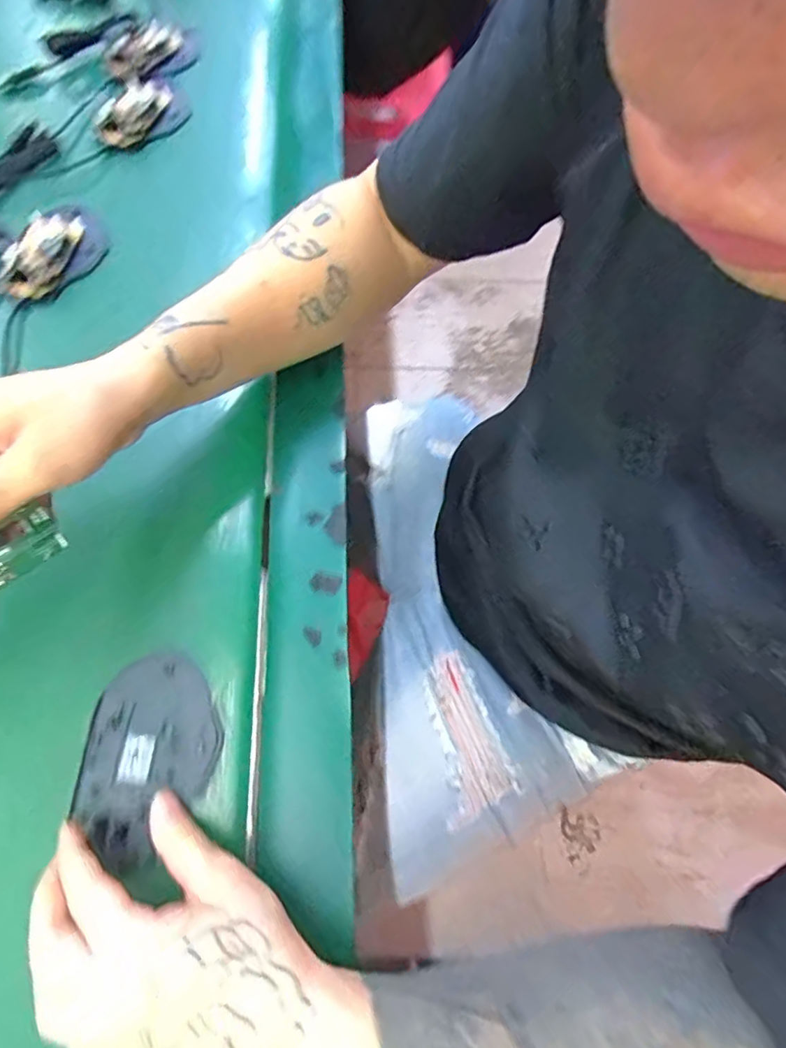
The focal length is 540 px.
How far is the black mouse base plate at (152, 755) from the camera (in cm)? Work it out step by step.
Edges: (188, 657), (104, 867)
Actual size: about 12.8 cm
Size in pixels = sqrt((188 - 104)^2 + (867 - 657)^2) = 226 px
Distance from the camera = focal length * actual size / size in pixels = 540 * 12.8 / 226 = 30.6 cm
